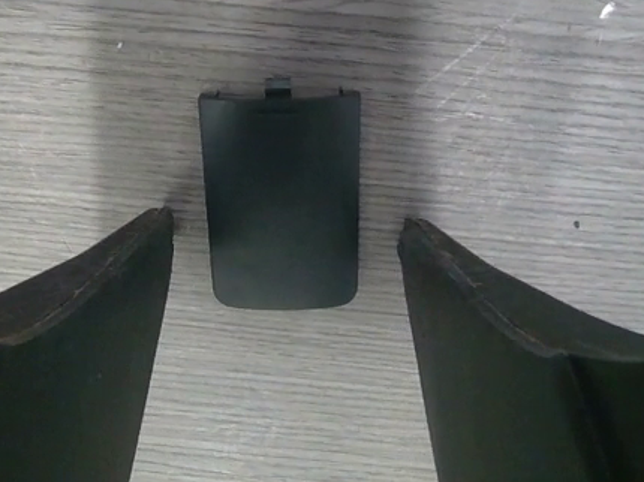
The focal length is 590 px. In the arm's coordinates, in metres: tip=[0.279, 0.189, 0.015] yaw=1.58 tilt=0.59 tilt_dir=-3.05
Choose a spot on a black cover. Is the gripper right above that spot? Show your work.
Black cover: at (282, 153)
Spot straight below the gripper: (284, 230)
Offset right in the picture ≈ 0.000 m
Offset up in the picture ≈ 0.022 m
Picture right, in the arm's axes = (cos(yaw), sin(yaw)) = (cos(1.58), sin(1.58)) = (-0.009, 1.000)
Picture up, in the arm's axes = (-sin(yaw), cos(yaw)) = (-1.000, -0.009)
Move = offset right × picture right + offset up × picture up = 0.000 × (-0.009, 1.000) + 0.022 × (-1.000, -0.009) = (-0.022, 0.000) m
Target = tip + move = (0.279, 0.189) + (-0.022, 0.000) = (0.257, 0.189) m
Distance to move = √((-0.022)² + 0.000²) = 0.022 m
Lined up (within 0.02 m)? 0.022 ≥ 0.02, so no
